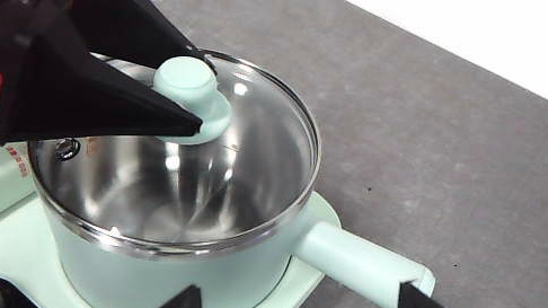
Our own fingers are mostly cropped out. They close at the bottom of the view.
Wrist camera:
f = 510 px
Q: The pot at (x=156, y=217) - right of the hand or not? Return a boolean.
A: False
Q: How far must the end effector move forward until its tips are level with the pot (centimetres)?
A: Something like 15 cm.
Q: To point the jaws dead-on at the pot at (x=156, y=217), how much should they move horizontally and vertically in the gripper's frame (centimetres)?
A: Move the gripper 8 cm left and 5 cm down.
